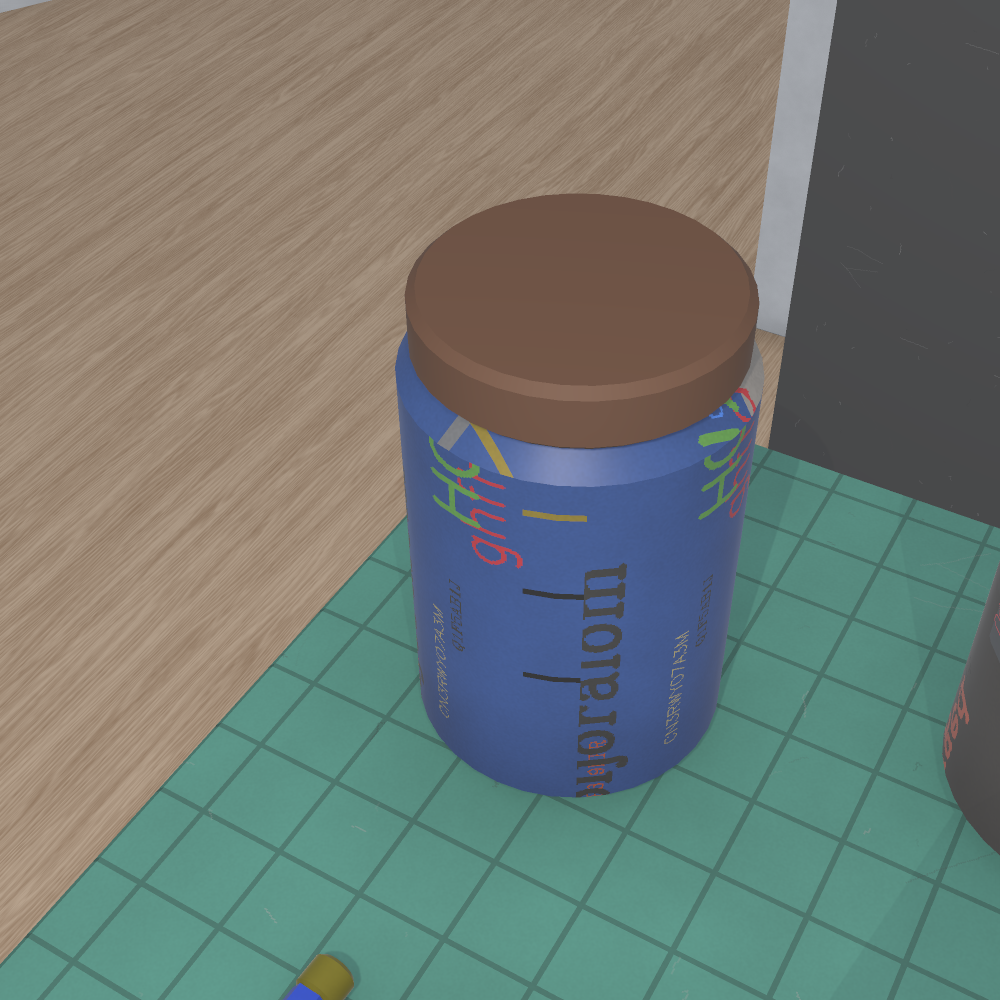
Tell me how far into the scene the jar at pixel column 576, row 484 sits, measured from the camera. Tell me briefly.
26.5 centimeters from the camera.
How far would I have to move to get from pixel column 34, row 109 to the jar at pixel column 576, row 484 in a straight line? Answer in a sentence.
I get 238.0 centimeters.
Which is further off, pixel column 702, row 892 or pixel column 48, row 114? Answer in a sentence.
Pixel column 48, row 114 is further.
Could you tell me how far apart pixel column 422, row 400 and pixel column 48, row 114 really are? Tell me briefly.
About 232.7 centimeters, straight-line.
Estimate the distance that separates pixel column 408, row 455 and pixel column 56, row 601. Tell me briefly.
Roughly 137.4 centimeters.
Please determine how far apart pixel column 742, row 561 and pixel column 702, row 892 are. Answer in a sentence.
It comes to 10.6 centimeters.
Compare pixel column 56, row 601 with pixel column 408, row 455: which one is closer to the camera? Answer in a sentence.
That would be pixel column 408, row 455.
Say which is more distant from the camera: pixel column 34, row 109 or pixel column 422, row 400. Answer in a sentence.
Pixel column 34, row 109 sits farther back.
